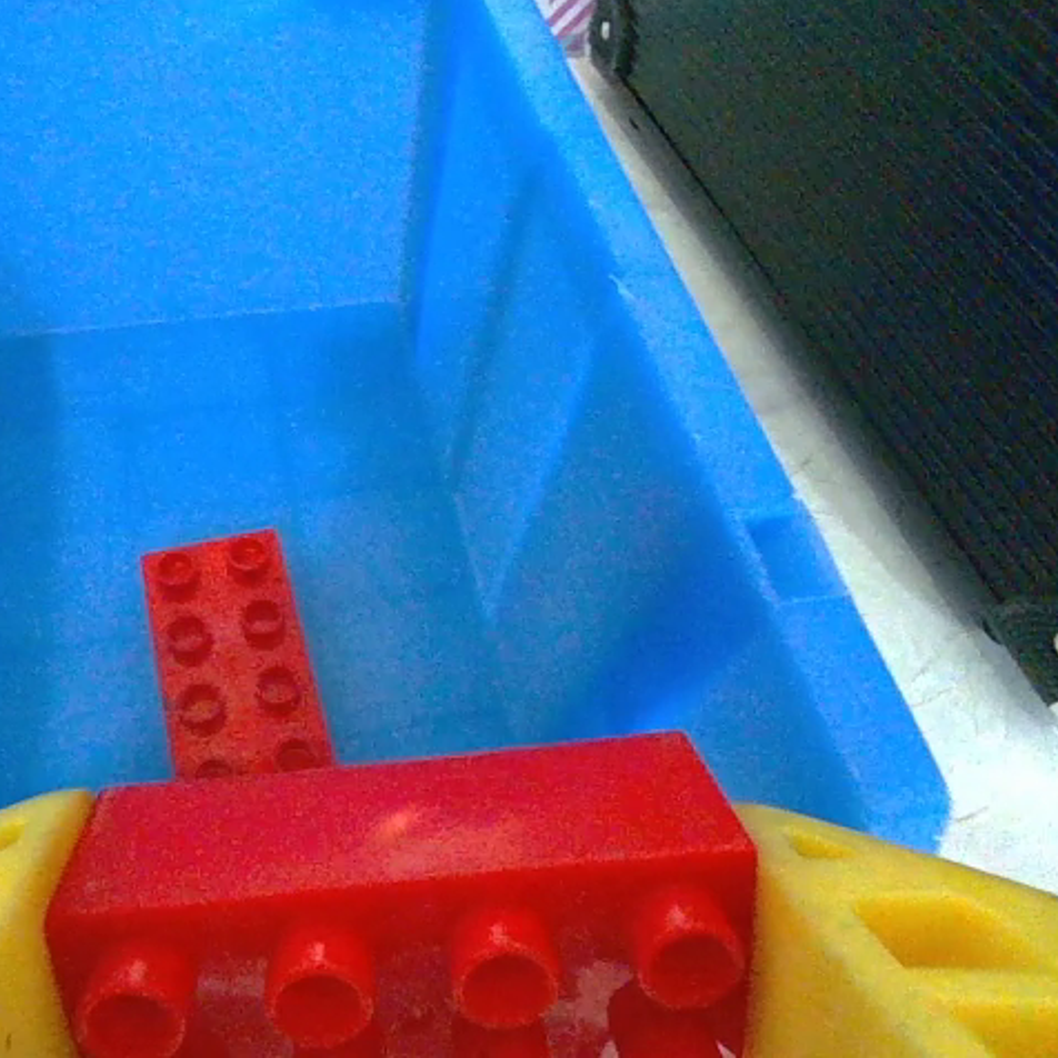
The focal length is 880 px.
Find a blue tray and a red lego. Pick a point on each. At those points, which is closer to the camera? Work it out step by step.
Blue tray: pixel (87, 281), depth: about 23.9 cm
Red lego: pixel (512, 903), depth: about 7.5 cm
Depths: 7.5 < 23.9
Answer: red lego
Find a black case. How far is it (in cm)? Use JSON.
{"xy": [907, 152], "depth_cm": 21.4}
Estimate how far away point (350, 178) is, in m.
0.229
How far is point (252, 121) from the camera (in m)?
0.211
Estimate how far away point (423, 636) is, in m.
0.213
